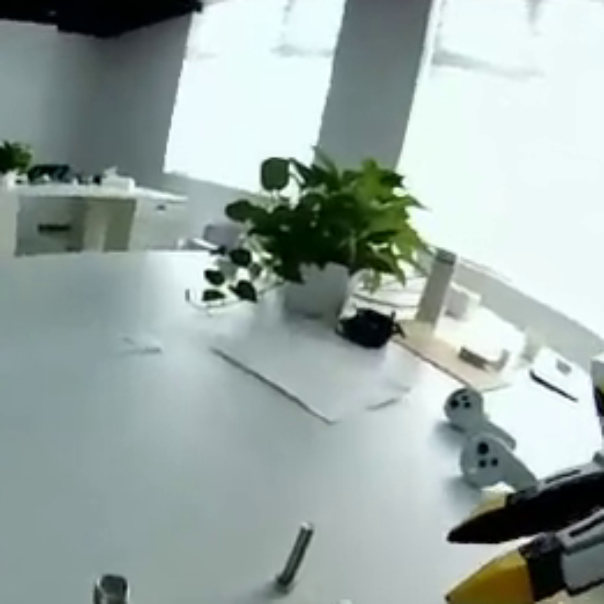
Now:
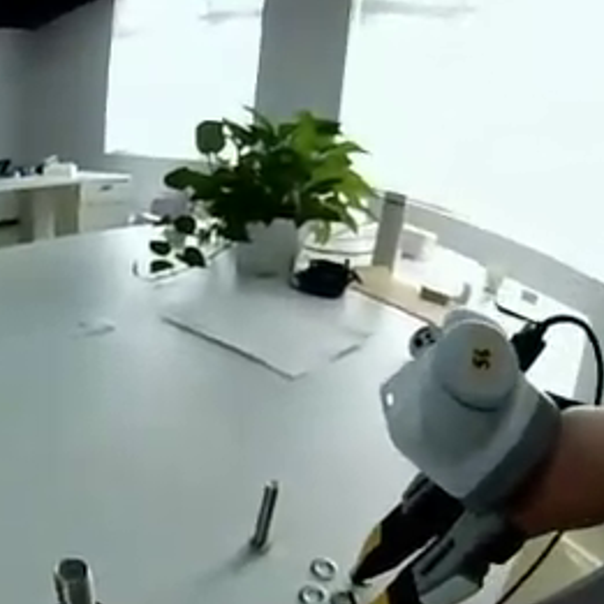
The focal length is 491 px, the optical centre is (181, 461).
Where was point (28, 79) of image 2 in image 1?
[97, 88]
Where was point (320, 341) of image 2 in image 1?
[359, 390]
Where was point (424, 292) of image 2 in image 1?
[463, 353]
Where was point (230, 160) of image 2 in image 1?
[291, 199]
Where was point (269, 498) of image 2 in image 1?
[303, 539]
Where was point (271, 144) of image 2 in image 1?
[334, 188]
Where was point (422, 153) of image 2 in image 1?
[475, 212]
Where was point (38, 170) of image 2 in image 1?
[96, 179]
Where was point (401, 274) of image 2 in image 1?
[443, 332]
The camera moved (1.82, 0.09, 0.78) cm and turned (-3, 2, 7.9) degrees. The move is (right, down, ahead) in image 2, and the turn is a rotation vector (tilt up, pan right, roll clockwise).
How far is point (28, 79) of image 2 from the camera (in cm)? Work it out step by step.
Same point in image 1: (97, 88)
Lens distortion: too large to triangulate
Estimated depth ≈ 397.4 cm
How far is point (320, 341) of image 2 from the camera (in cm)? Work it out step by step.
Same point in image 1: (359, 390)
Lens distortion: too large to triangulate
Estimated depth ≈ 68.9 cm
